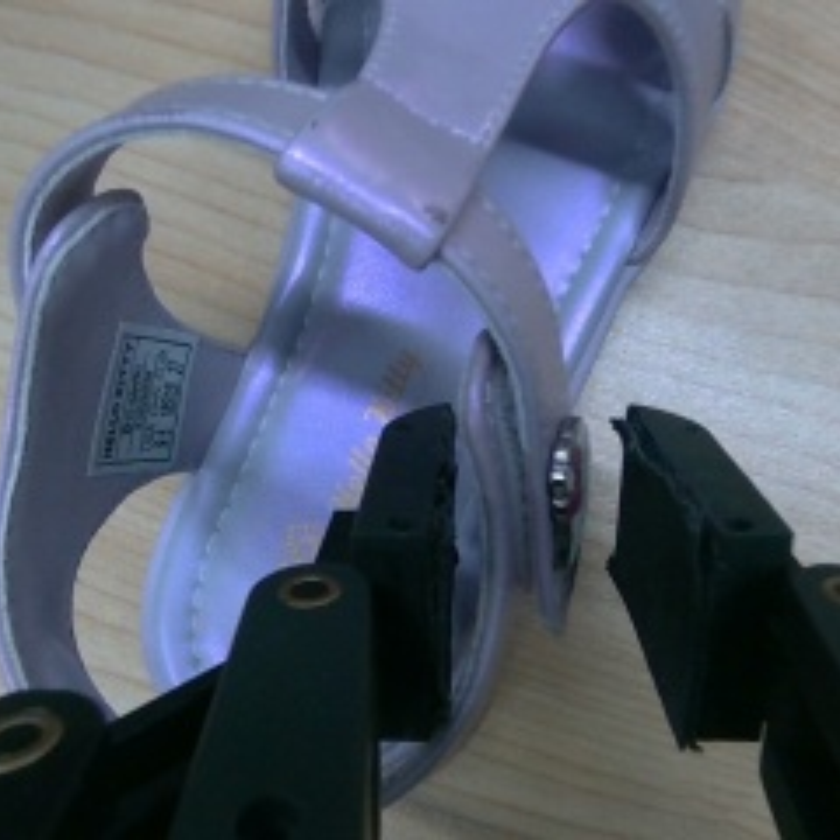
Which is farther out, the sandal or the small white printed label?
The small white printed label.
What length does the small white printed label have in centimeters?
Approx. 2.0 centimeters.
